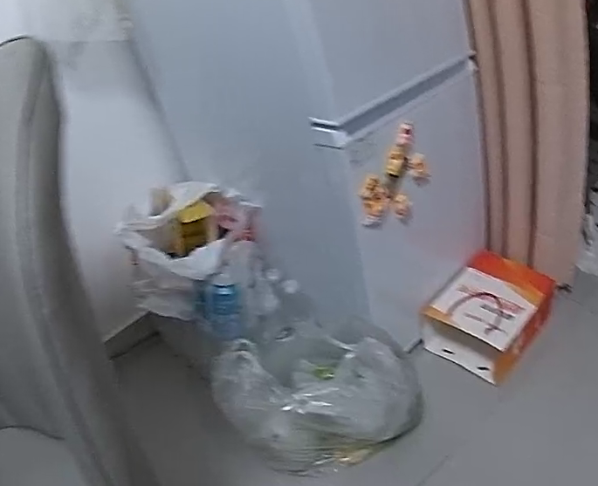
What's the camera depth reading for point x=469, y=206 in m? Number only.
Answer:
1.168
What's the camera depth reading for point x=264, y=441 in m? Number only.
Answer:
0.927
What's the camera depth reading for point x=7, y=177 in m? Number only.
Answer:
0.348
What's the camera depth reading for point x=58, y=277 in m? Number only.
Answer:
0.353
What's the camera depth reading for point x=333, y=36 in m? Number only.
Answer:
0.761
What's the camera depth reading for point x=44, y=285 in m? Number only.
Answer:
0.342
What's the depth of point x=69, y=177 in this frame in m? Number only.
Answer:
1.118
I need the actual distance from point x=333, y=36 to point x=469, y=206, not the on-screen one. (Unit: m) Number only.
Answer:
0.562
